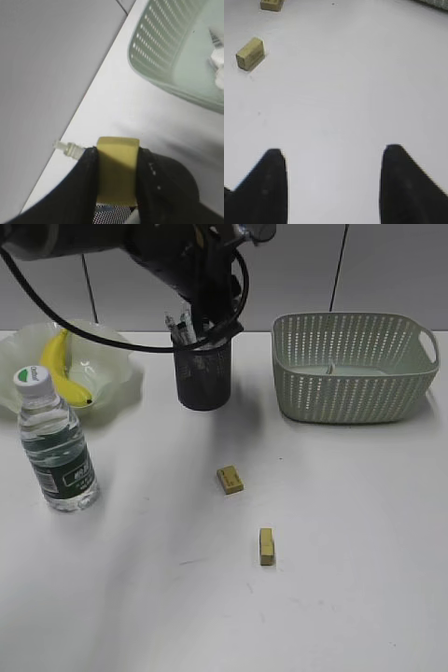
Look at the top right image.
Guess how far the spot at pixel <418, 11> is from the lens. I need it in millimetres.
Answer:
about 508 mm
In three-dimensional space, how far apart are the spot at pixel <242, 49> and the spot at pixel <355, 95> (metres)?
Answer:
about 0.128 m
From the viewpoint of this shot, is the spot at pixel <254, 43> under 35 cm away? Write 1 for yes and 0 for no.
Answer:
0
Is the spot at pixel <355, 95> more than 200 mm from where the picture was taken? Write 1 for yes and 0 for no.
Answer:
1
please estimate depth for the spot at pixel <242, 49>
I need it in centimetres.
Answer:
about 43.2 cm
